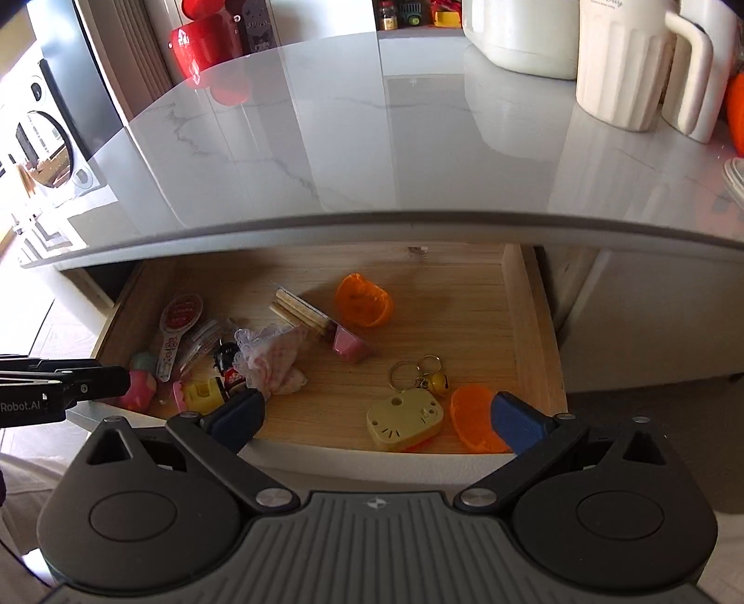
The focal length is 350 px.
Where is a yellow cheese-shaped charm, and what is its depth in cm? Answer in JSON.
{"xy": [399, 422], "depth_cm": 25.5}
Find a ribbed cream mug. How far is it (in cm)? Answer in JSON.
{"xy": [626, 76], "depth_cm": 16.9}
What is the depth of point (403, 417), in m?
0.257
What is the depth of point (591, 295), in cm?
21.1
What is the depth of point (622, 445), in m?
0.064
